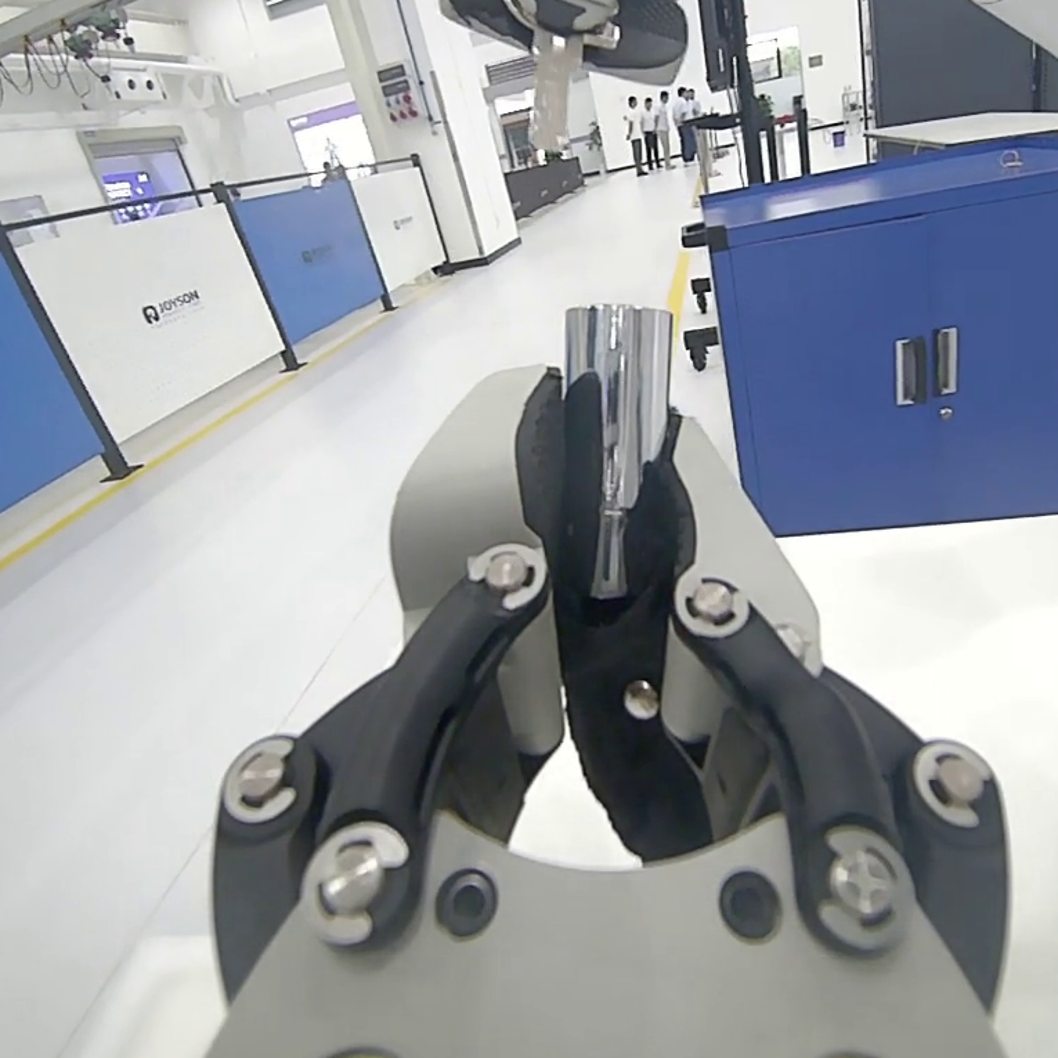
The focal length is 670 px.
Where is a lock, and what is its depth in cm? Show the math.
Pixel: (614, 415)
Edges: (609, 597), (619, 305)
Span in the image = √((619 − 609)² + (597 − 305)²) = 292 px
Real span ≈ 5.0 cm
Depth = focal length × real span ÷ span in the image = 670 × 5.0 ÷ 292 = 11.5 cm
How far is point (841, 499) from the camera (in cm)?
117.4
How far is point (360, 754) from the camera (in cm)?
6.7
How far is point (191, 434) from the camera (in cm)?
340.7
